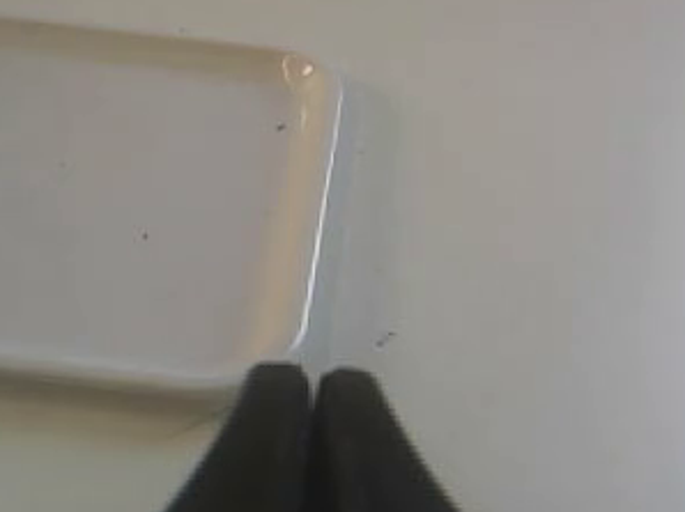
Checking: how far is the tray near (313, 189) from the spot at (17, 354) in mm? Leave out the unit. 127
Checking: how far is the spot at (3, 223) from the spot at (502, 384) in mm? Leave out the unit. 179
Checking: how far is the spot at (486, 26) from the spot at (653, 49) in mm? Leave out the unit. 78
Checking: how far is the spot at (166, 106) from the spot at (640, 196) in mm? Leave out the unit. 191
The spot at (502, 384) further away than the spot at (640, 196)? (Y/N) N
The tray near (313, 189) is it farther from camera than the spot at (17, 354)? (Y/N) Y
In this picture, how far from the camera is the spot at (166, 106) in mm? Leave out the unit. 458
